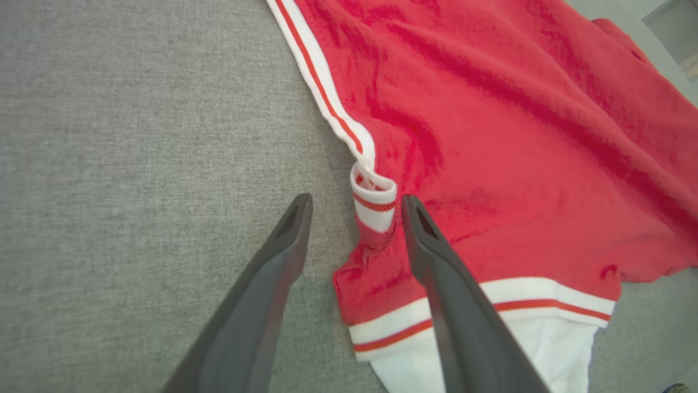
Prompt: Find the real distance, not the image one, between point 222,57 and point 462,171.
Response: around 0.134 m

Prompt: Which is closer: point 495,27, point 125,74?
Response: point 125,74

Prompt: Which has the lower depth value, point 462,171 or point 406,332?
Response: point 406,332

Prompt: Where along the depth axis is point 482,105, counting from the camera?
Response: around 0.164 m

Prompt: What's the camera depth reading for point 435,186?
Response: around 0.132 m

